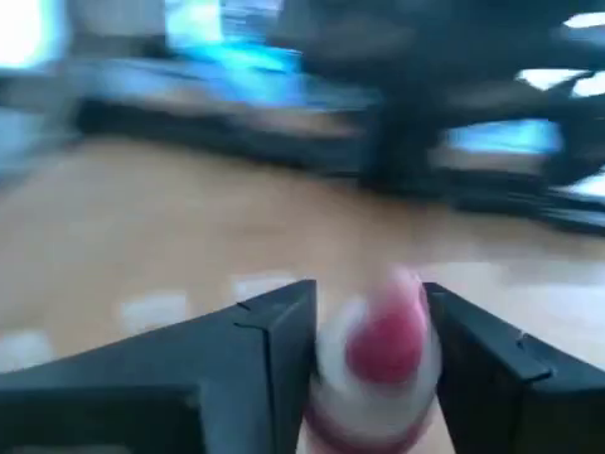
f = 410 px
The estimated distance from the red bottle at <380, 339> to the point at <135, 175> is 44.0 cm.
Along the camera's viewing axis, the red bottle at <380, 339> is 7.7 cm out.
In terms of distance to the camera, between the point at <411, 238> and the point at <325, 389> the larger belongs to the point at <411, 238>.
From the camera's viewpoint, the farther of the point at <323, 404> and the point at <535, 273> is the point at <535, 273>.
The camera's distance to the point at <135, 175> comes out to 46.3 cm.
